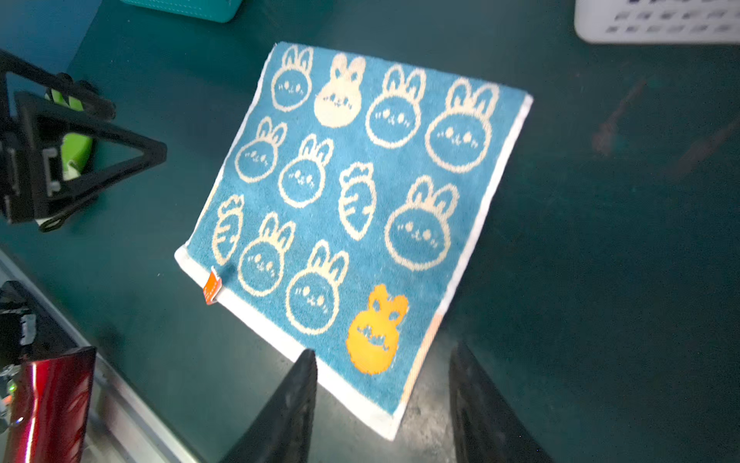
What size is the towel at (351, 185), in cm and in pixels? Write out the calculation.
True size ≈ 25.5 cm
Opposite edges: (281, 353), (403, 64)
Apparent size = sqrt((403 - 281)^2 + (353 - 64)^2) = 314 px
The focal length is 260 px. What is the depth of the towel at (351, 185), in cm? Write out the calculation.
Distance from the camera = focal length * true size / apparent size = 260 * 25.5 / 314 = 21.1 cm
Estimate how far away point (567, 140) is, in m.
0.180
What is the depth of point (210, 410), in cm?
22.5
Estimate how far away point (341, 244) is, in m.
0.218
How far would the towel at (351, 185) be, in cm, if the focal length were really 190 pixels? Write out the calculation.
Distance from the camera = focal length * true size / apparent size = 190 * 25.5 / 314 = 15.4 cm
